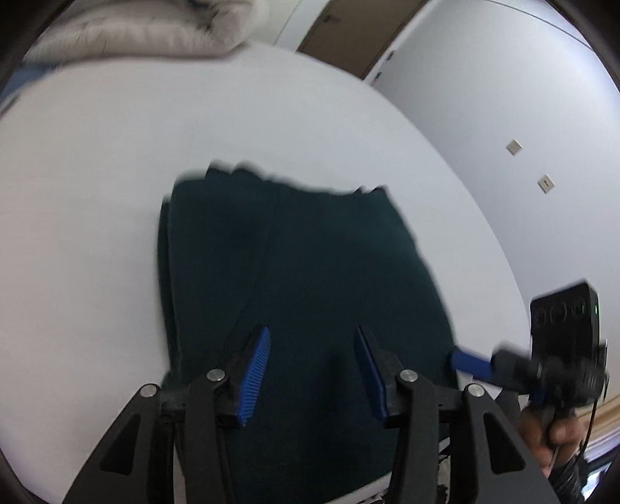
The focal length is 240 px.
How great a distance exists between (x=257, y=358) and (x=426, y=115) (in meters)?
2.181

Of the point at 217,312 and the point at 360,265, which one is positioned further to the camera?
the point at 360,265

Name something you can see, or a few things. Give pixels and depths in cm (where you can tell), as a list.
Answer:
- white table [96,194]
- folded pale grey garment [154,31]
- dark teal garment [294,279]: 16.9 cm

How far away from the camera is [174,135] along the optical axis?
209 mm

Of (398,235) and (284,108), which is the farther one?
(284,108)

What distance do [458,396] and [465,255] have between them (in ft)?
1.377

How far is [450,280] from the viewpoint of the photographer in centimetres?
31.8

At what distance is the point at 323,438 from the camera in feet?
0.390

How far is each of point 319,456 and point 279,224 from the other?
171mm

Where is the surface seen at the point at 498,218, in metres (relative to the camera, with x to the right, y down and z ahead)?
(1.131, -0.302, 1.082)

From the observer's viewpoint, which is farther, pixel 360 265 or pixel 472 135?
pixel 472 135

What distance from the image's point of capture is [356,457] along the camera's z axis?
11.6 centimetres

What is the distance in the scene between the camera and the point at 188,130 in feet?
0.732

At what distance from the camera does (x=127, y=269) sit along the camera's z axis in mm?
128

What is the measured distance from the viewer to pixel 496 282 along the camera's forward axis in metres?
0.424

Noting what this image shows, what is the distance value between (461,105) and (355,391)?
6.596ft

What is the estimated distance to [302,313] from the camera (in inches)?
6.25

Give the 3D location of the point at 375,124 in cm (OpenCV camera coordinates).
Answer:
(18.1, -40.5, 56.5)
